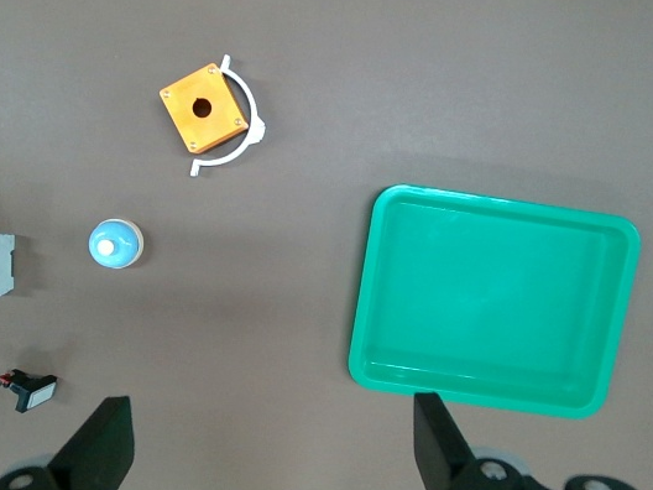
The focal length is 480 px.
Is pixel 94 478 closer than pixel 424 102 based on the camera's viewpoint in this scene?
Yes

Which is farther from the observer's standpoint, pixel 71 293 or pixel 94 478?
pixel 71 293

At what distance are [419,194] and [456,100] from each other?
0.13m

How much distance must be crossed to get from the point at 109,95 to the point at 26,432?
1.534ft

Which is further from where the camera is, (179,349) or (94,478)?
(179,349)

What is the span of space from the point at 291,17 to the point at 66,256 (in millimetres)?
416

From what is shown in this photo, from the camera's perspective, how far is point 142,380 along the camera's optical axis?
632 millimetres

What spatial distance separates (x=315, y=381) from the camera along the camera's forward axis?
0.64 metres

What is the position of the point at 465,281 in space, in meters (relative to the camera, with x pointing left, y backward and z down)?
(-0.178, -0.623, 0.046)

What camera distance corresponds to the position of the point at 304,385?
2.097 feet

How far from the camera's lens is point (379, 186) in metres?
0.60

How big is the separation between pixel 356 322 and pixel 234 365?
17.4 centimetres

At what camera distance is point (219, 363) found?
63.1cm

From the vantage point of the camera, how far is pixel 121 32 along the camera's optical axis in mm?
565

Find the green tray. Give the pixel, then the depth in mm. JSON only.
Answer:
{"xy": [487, 298], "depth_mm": 627}

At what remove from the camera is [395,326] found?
2.065 ft

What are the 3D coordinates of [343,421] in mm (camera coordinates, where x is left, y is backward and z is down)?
(-22, -648, 235)

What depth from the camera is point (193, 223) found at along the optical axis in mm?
603
